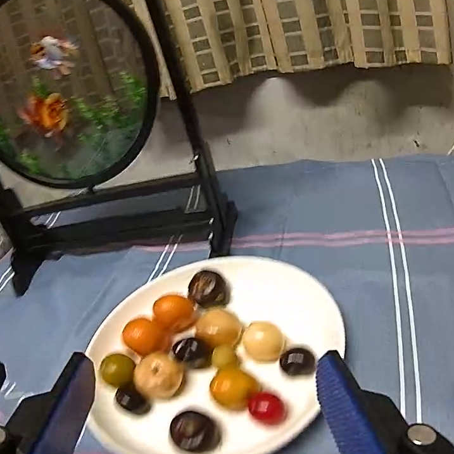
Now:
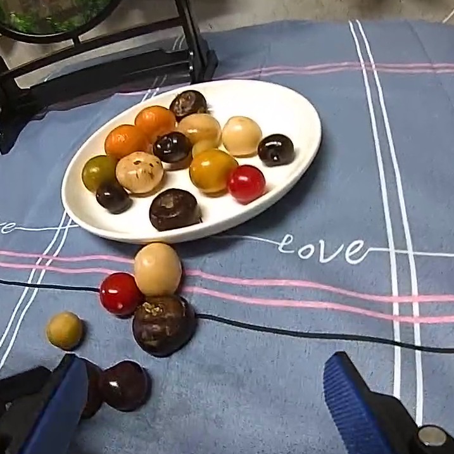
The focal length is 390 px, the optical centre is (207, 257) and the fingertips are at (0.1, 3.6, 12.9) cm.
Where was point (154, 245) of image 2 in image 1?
out of view
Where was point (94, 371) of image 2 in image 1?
out of view
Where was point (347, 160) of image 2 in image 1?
[369, 372]
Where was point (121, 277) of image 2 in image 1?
out of view
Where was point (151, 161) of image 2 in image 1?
[170, 369]
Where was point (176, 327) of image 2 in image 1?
out of view
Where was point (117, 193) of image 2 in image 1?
[137, 397]
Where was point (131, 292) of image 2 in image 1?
out of view
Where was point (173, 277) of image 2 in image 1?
out of view
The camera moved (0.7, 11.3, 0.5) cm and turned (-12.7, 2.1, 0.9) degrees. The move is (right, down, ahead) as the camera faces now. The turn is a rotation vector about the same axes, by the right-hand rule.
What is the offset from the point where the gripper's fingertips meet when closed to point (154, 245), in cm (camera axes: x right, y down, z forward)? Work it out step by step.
Match in image 1: out of view, so can't triangulate
Depth by eye ≈ 28.1 cm
Right of the camera = (x - centre x) · depth / focal length = (154 - 207) · 28.1 / 390 = -3.8 cm
Down from the camera = (y - centre y) · depth / focal length = (245 - 257) · 28.1 / 390 = -0.9 cm
From the fingertips = (right, down, depth) - fingertips = (-3.8, -0.9, 28.1) - (0.1, 3.6, 12.9) = (-3.9, -4.5, 15.2) cm
Would the fingertips close on that exact spot? no
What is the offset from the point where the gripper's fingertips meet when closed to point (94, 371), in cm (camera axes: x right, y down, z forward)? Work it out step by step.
Match in image 1: out of view, so can't triangulate
Depth by eye ≈ 24.4 cm
Right of the camera ≈ -7.6 cm
Down from the camera ≈ 7.6 cm
From the fingertips = (right, down, depth) - fingertips = (-7.6, 7.6, 24.4) - (0.1, 3.6, 12.9) = (-7.7, 4.0, 11.5) cm
Would the fingertips close on that exact spot? no
